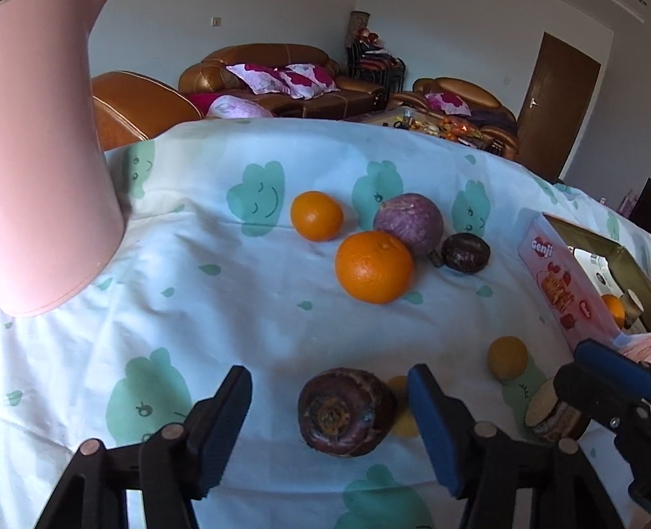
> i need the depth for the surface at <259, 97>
About 176.1cm.
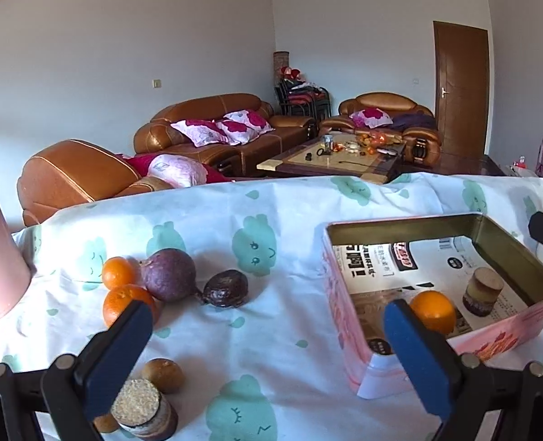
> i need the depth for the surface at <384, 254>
About 26.6cm.
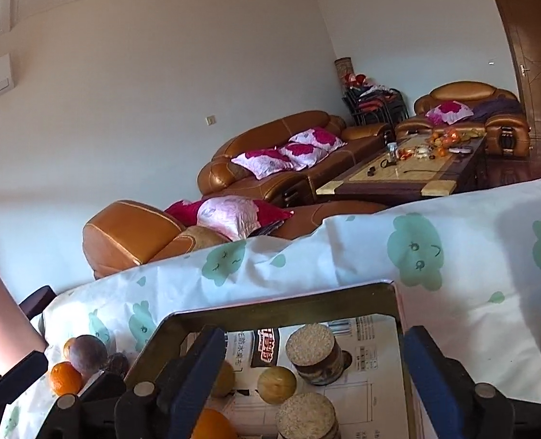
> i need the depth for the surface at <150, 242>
About 116.6cm.
